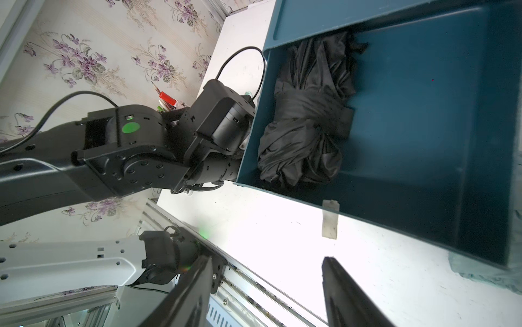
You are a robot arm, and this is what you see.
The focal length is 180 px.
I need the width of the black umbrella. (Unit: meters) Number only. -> 0.080
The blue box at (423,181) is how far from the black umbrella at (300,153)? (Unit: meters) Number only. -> 0.100
